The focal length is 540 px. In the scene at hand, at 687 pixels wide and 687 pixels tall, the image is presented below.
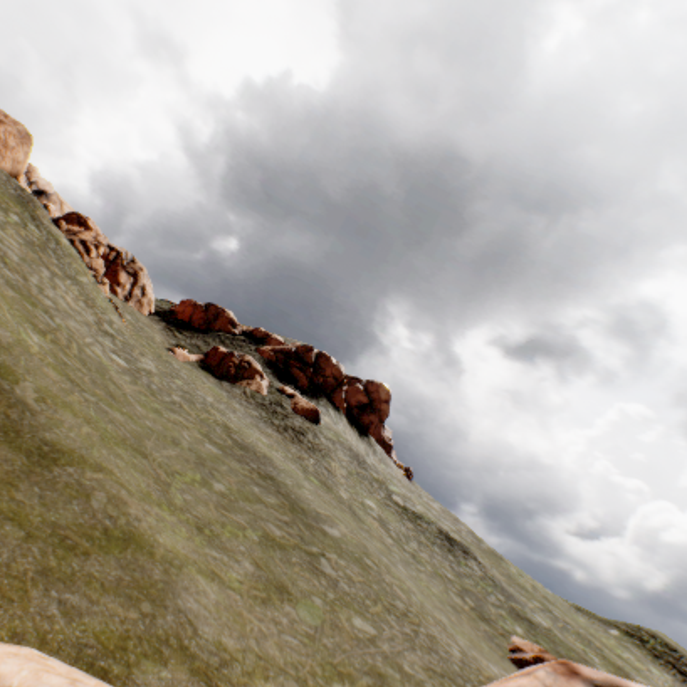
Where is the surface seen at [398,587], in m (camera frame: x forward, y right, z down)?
(24.22, 2.33, 10.71)

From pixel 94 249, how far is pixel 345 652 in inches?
1540

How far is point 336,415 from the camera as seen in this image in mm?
56632

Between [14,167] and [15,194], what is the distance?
10097 millimetres

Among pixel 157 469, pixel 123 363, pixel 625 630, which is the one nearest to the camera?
pixel 157 469

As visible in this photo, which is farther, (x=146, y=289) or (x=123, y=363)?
(x=146, y=289)

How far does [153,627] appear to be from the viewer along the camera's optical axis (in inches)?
436

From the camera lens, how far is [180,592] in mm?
12618

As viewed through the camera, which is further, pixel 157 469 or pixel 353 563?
pixel 353 563

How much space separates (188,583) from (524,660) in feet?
77.6

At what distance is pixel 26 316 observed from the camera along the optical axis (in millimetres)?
21663

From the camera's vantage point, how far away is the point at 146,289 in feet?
179

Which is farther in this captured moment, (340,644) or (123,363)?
(123,363)

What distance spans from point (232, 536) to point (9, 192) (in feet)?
111

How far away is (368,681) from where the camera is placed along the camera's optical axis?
606 inches

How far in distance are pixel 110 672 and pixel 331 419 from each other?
1770 inches

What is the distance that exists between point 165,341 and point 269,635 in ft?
125

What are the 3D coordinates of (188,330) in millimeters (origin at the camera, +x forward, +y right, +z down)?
(57027, -16895, -1458)

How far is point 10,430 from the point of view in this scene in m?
13.7

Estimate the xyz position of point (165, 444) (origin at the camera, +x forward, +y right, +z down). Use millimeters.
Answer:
(22745, -7728, 4323)

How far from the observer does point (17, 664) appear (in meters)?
7.79

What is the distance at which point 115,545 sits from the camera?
1257 cm

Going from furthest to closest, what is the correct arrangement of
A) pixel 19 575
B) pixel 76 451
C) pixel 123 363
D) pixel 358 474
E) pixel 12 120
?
pixel 12 120 > pixel 358 474 > pixel 123 363 > pixel 76 451 > pixel 19 575
